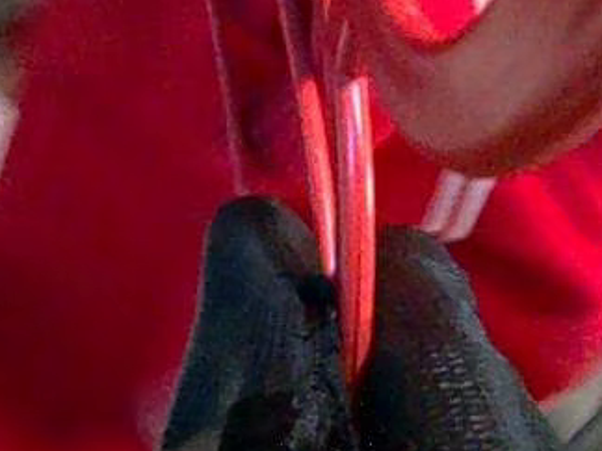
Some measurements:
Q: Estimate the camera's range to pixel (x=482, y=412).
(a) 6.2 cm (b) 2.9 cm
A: (a)
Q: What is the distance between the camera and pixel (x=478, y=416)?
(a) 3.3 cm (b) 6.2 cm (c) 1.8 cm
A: (b)
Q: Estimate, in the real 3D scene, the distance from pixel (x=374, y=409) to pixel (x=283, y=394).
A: 0.9 cm
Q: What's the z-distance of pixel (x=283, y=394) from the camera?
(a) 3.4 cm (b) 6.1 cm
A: (b)
